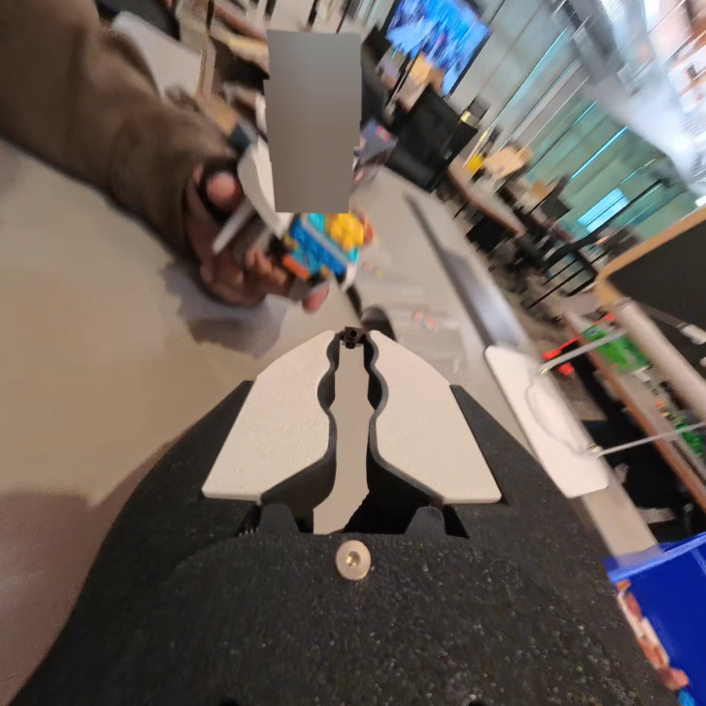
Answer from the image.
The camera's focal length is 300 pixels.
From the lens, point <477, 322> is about 52.5 cm away.
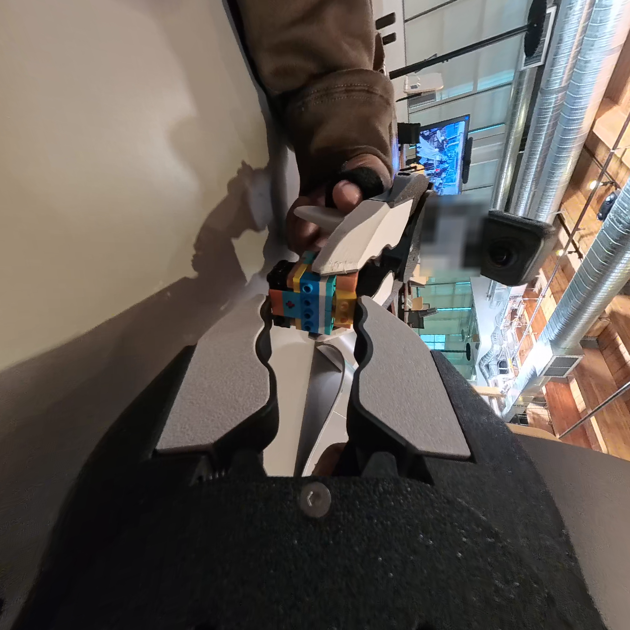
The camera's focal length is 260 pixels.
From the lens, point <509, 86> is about 464.1 cm away.
